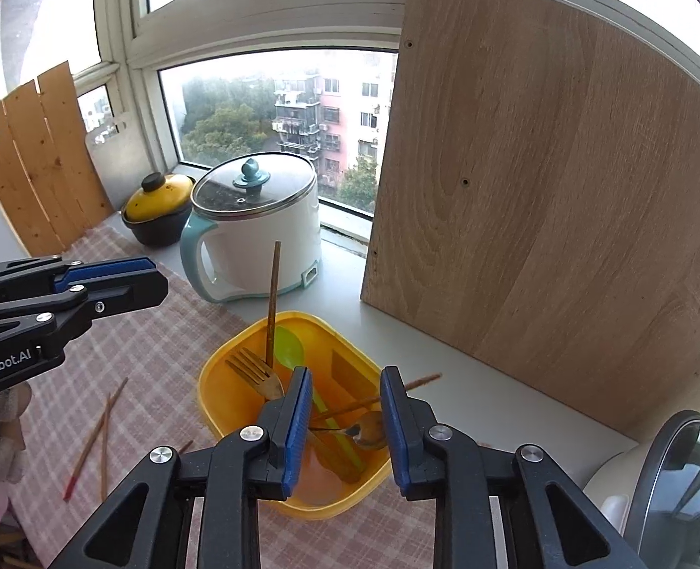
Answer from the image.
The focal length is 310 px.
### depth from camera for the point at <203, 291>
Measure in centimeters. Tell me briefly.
It's roughly 35.9 cm from the lens.

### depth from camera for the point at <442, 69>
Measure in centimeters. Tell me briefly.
It's roughly 21.4 cm from the lens.

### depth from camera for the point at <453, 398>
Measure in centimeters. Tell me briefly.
It's roughly 32.9 cm from the lens.

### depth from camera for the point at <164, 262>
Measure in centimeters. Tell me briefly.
It's roughly 47.5 cm from the lens.

